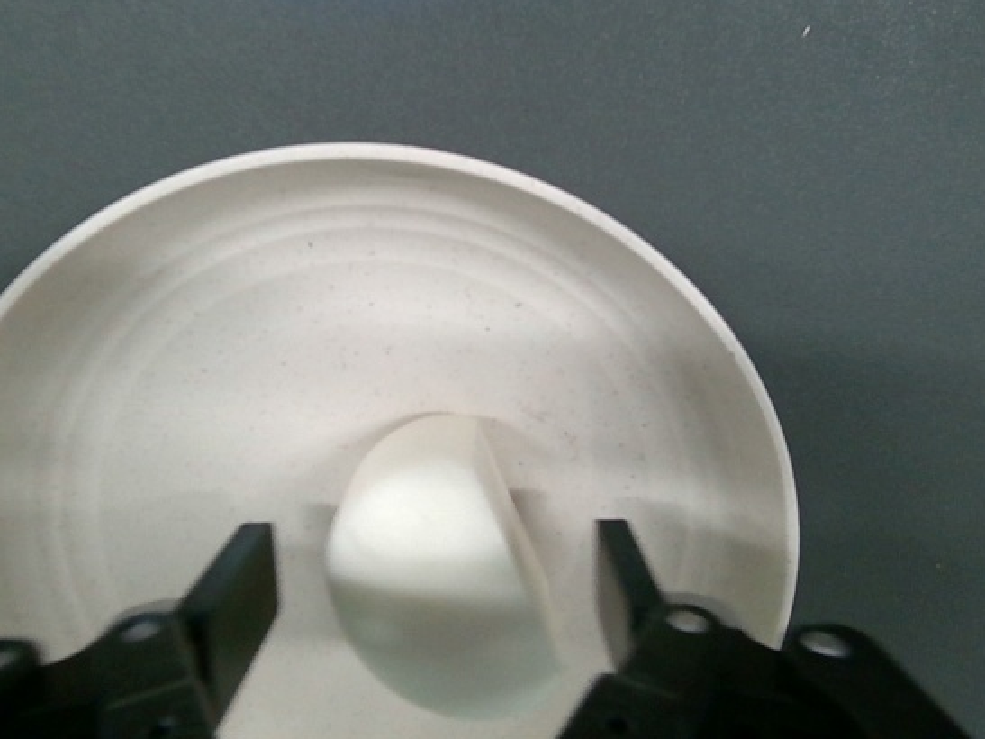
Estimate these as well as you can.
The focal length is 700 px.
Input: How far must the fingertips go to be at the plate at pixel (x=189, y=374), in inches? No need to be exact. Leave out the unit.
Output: 3
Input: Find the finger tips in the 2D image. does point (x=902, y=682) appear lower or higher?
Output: lower
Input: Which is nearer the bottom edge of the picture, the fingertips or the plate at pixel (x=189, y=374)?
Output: the fingertips
